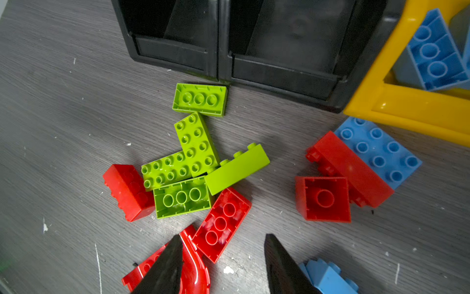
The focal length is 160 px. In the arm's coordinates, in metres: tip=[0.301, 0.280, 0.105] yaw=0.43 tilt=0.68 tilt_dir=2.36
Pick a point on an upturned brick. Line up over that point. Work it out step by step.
Upturned brick: pixel (221, 223)
Where the gripper would land: (243, 215)
Offset right in the image ~ -0.023 m
Offset up in the image ~ -0.008 m
Image right, in the arm's axes = (cos(yaw), sin(yaw)) = (cos(0.43), sin(0.43)) = (0.909, 0.417)
Image up, in the arm's axes = (-sin(yaw), cos(yaw)) = (-0.417, 0.909)
Move = offset right * image right + offset up * image up = -0.023 * (0.909, 0.417) + (-0.008) * (-0.417, 0.909) = (-0.018, -0.017) m
Goal = tip + move = (0.301, 0.280) + (-0.018, -0.017) = (0.283, 0.263) m
Distance to move = sqrt((-0.018)**2 + (-0.017)**2) = 0.025 m
Lined up already (within 0.02 m)? 0.025 >= 0.02, so no
